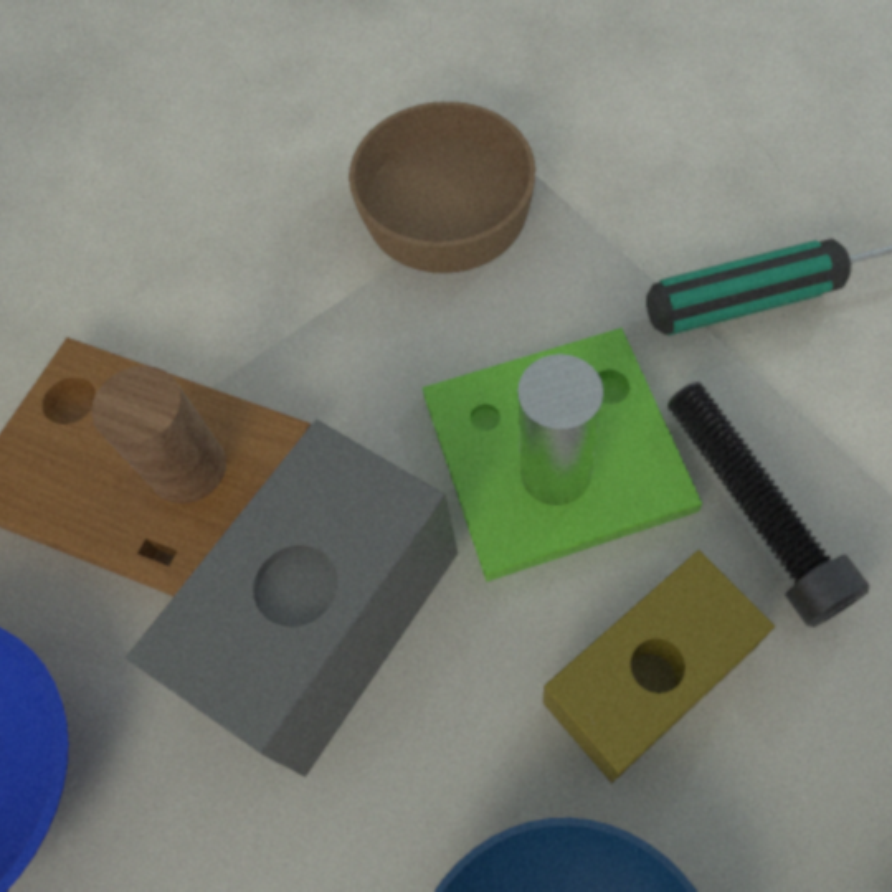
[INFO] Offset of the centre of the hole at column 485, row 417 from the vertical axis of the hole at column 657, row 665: 11.1cm
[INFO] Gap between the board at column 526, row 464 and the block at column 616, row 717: 2.1cm
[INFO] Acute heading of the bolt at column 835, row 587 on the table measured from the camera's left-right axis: 63°
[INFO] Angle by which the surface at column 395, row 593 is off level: 90°
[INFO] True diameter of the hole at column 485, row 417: 1.1cm
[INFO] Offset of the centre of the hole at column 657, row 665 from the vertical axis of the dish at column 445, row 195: 21.5cm
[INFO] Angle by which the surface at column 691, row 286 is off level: 7°
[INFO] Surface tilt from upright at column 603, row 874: 42°
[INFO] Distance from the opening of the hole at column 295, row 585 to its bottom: 0.5cm
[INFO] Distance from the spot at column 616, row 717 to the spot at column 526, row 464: 8.7cm
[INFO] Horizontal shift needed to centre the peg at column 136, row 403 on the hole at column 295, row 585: 7.7cm
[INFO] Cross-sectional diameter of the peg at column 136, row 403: 2.7cm
